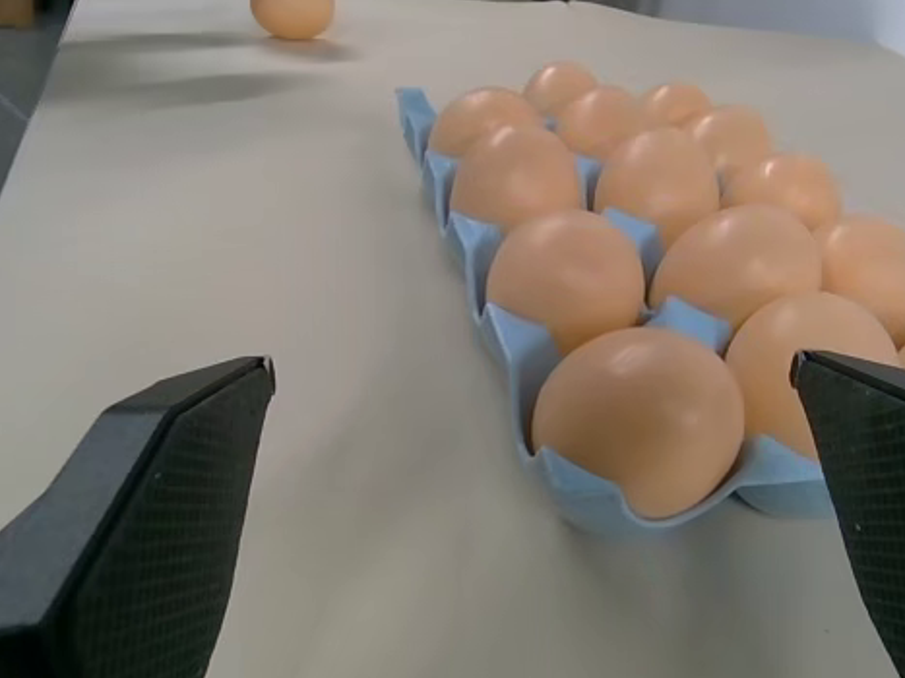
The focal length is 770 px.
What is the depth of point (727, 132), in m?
0.290
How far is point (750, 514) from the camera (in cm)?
18.3
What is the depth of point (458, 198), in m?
0.225
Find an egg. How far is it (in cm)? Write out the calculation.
Position in the image: (642, 405)
Opposite edges: (563, 360), (731, 468)
Size in the image = √((731 − 563)² + (468 − 360)²) = 200 px
True size ≈ 4.0 cm
Distance = focal length × true size ÷ size in the image = 770 × 4.0 ÷ 200 = 15.4 cm
